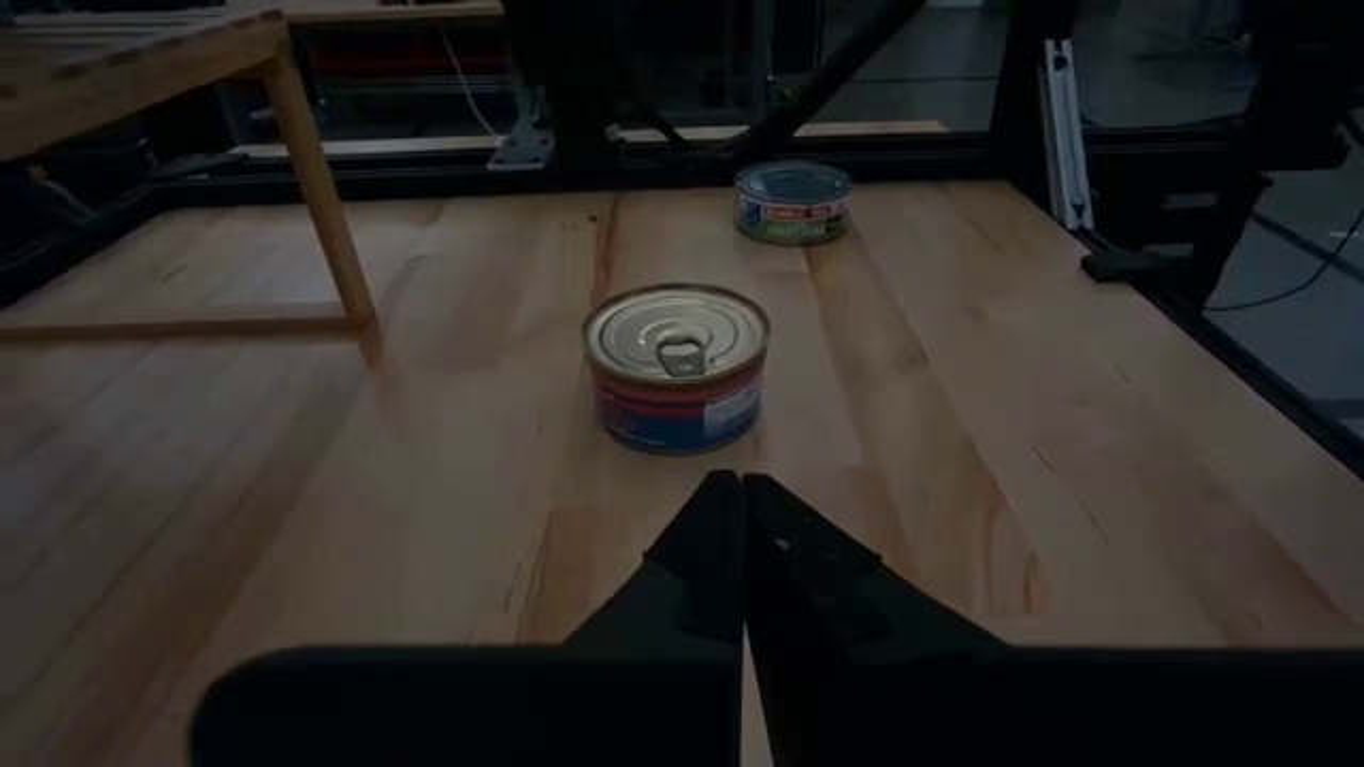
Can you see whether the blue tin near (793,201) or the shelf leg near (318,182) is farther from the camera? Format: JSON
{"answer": "blue tin"}
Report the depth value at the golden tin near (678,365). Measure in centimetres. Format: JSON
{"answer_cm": 29.2}
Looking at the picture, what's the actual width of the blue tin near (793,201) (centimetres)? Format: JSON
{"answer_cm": 8.0}
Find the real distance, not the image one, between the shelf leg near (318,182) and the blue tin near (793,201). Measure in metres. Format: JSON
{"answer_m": 0.292}
